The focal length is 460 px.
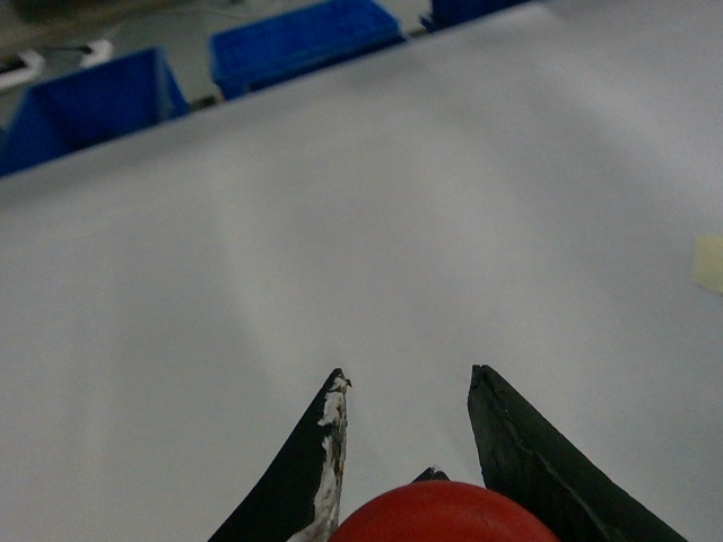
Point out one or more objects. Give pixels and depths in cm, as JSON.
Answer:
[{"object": "red mushroom cap", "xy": [435, 514], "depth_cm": 6.0}]

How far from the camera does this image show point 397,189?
239mm

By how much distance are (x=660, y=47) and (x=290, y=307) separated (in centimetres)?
26.9

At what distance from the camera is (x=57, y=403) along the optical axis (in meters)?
0.195

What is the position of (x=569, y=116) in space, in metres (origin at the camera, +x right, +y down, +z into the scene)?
(0.108, -0.092, 0.254)

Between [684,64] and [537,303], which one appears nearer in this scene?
[537,303]

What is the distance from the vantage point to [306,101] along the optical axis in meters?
0.289

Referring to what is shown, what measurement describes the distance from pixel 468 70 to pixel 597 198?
124 millimetres

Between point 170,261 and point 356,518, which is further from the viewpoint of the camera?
point 170,261

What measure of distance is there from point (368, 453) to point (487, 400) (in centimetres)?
8.7

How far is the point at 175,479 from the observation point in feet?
0.561

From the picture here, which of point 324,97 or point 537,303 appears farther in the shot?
point 324,97

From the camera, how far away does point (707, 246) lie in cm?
19.7

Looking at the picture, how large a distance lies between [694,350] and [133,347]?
9.06 inches

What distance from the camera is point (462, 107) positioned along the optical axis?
268 millimetres

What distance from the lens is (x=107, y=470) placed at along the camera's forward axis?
176 mm

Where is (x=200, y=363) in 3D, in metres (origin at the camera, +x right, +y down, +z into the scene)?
(-0.074, 0.035, 0.197)

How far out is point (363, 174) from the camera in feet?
0.811
